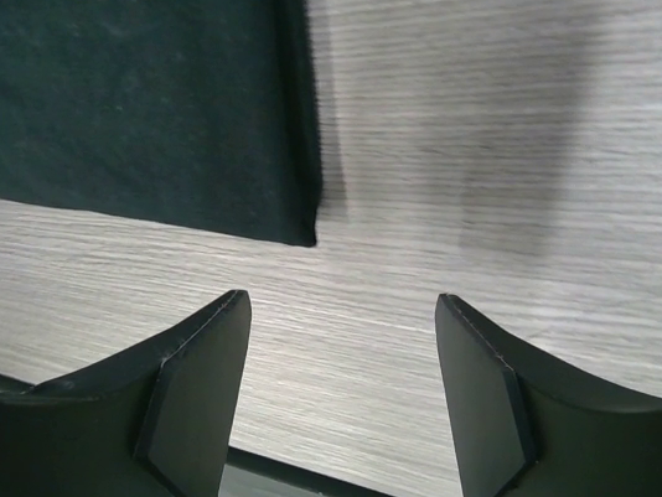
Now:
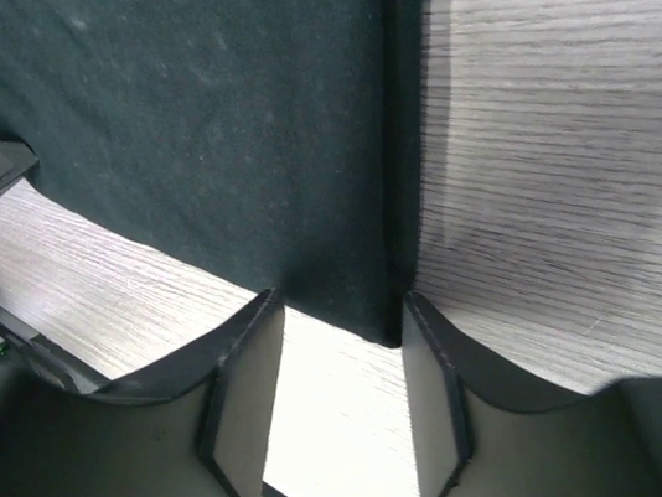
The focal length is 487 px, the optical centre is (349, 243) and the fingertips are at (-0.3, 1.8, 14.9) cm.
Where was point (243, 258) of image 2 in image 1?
[170, 193]
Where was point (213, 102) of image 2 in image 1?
[127, 52]
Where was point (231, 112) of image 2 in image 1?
[144, 59]
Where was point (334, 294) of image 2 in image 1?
[255, 206]
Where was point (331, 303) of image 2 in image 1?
[254, 215]
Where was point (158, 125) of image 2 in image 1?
[74, 84]
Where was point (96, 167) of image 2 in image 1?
[9, 139]
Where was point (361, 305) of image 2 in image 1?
[277, 207]
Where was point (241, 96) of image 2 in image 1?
[152, 42]
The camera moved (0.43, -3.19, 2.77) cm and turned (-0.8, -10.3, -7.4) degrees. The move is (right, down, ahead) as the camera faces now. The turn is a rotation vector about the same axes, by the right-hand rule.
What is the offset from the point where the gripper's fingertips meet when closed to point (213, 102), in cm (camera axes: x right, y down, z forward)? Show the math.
In image 1: (127, 52)
Lens distortion: small
Without the rotation = (127, 52) rotated by (0.8, 10.3, 7.4) degrees = (249, 35)
Disparity in y = 35 - 102 = -67 px
Pixels from centre = 35 - 243 = -208 px
Depth = (focal length * move down - pixels from centre * move ahead) / disparity = (487 * (-3.19) - (-208) * 2.77) / (-67) = (-1553.53 - (-576.16)) / (-67) = -977.37 / (-67) = 14.6 cm
Right of the camera = (x - centre x) * depth / focal length = (213 - 349) * 14.6 / 487 = -4.1 cm
Down from the camera = (y - centre y) * depth / focal length = (102 - 243) * 14.6 / 487 = -4.2 cm
From the fingertips = (right, down, depth) - fingertips = (-4.1, -4.2, 14.6) - (-0.3, 1.8, 14.9) = (-3.8, -6.0, -0.3) cm
Between the fingers? no
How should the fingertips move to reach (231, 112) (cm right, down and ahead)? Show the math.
In image 1: (144, 59)
Lens distortion: small
Without the rotation = (144, 59) rotated by (0.8, 10.3, 7.4) degrees = (264, 43)
Disparity in y = 43 - 112 = -69 px
Pixels from centre = 43 - 243 = -200 px
Depth = (focal length * move down - pixels from centre * move ahead) / disparity = (487 * (-3.19) - (-200) * 2.77) / (-69) = (-1553.53 - (-554)) / (-69) = -999.53 / (-69) = 14.5 cm
Right of the camera = (x - centre x) * depth / focal length = (231 - 349) * 14.5 / 487 = -3.5 cm
Down from the camera = (y - centre y) * depth / focal length = (112 - 243) * 14.5 / 487 = -3.9 cm
From the fingertips = (right, down, depth) - fingertips = (-3.5, -3.9, 14.5) - (-0.3, 1.8, 14.9) = (-3.2, -5.7, -0.4) cm
Between the fingers? no
